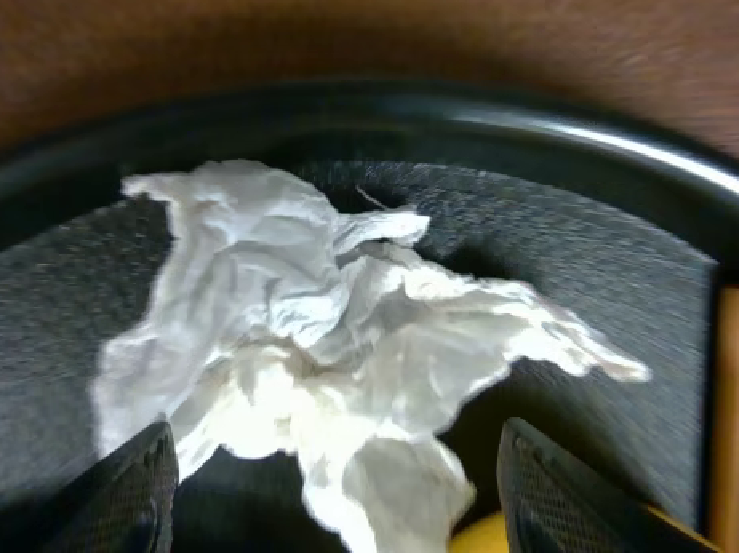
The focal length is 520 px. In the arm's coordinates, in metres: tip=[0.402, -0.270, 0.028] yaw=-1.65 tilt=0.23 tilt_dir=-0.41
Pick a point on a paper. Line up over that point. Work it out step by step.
Paper: at (314, 347)
Where the gripper would land: (334, 414)
Gap right in the image ≈ -0.004 m
Gap up in the image ≈ 0.013 m
Image right, in the arm's axes = (cos(yaw), sin(yaw)) = (cos(-1.65), sin(-1.65)) = (-0.079, -0.997)
Image up, in the arm's axes = (-sin(yaw), cos(yaw)) = (0.997, -0.079)
Move = gap right × image right + gap up × image up = -0.004 × (-0.079, -0.997) + 0.013 × (0.997, -0.079) = (0.013, 0.003) m
New position = tip + move = (0.402, -0.270) + (0.013, 0.003) = (0.415, -0.267) m
Distance to move = √(0.013² + 0.003²) = 0.013 m
Lined up already (within 0.02 m)? 0.013 < 0.02, so yes
